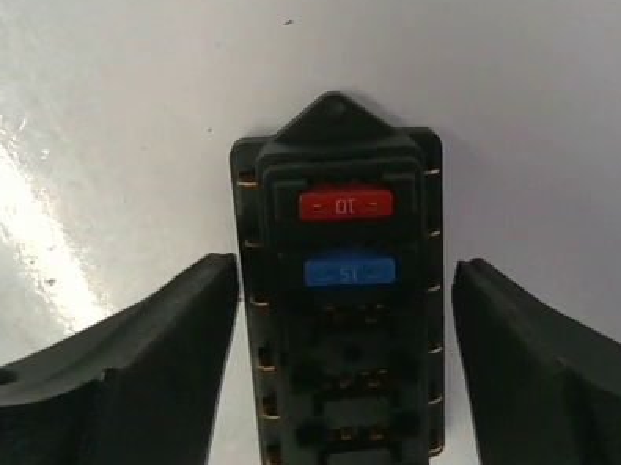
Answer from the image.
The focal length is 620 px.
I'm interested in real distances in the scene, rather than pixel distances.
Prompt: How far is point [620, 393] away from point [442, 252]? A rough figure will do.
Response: around 89 mm

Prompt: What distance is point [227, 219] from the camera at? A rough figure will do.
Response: around 164 mm

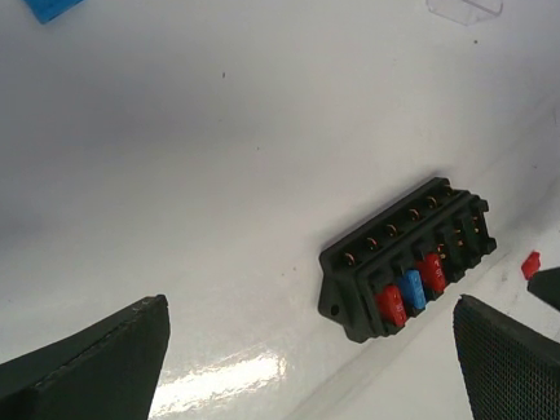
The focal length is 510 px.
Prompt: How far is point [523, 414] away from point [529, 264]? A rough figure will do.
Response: around 275 mm

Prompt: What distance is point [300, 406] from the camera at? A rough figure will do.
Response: around 242 mm

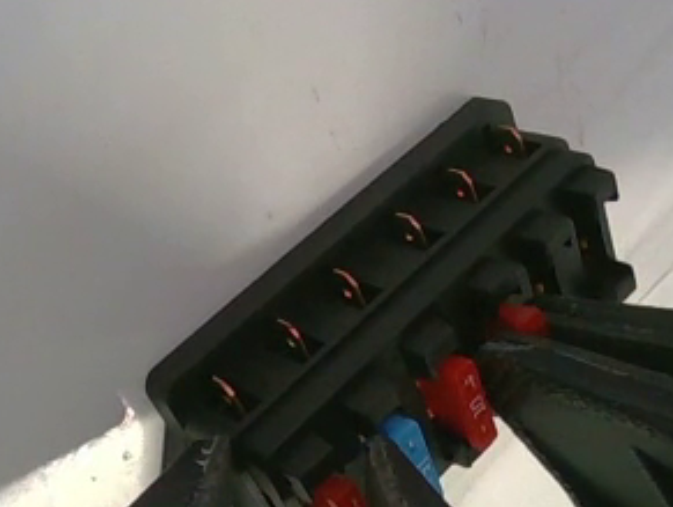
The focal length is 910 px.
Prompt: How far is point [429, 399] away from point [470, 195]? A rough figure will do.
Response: around 40 mm

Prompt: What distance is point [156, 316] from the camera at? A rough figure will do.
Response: around 155 mm

